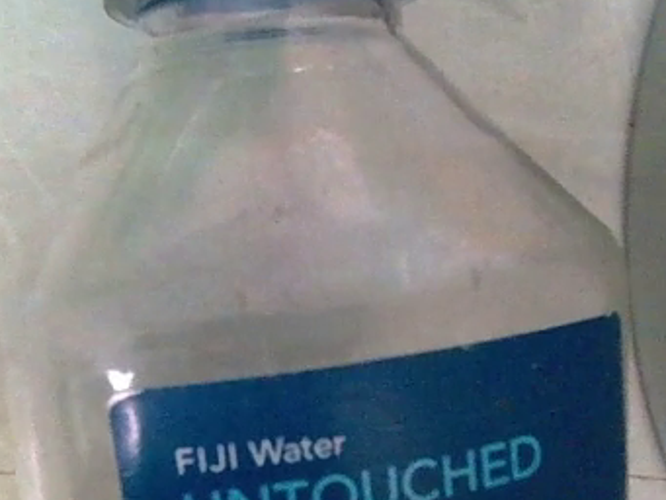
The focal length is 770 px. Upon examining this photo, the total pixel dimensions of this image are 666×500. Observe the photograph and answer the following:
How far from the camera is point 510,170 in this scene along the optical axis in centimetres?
6.8

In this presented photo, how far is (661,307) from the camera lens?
11.9 centimetres

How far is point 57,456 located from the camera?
5.9 cm

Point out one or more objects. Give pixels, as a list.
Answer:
- clear bottle [325, 428]

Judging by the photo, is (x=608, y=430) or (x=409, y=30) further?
(x=409, y=30)

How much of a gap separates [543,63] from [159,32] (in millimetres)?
68

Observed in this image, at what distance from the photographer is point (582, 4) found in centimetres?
12.3

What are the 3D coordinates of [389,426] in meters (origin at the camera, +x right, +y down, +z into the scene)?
(0.004, 0.013, 0.054)

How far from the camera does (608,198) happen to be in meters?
0.126

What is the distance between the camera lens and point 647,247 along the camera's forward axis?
121 millimetres

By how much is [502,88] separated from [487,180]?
0.058 metres

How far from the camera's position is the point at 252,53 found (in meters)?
0.070

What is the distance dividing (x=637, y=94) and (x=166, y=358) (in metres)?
0.100

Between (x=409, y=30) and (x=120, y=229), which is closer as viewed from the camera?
(x=120, y=229)

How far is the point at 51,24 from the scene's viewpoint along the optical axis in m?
0.099

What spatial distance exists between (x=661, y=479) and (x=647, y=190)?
51 mm

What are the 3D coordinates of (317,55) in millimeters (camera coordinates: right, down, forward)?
(-1, -17, 70)
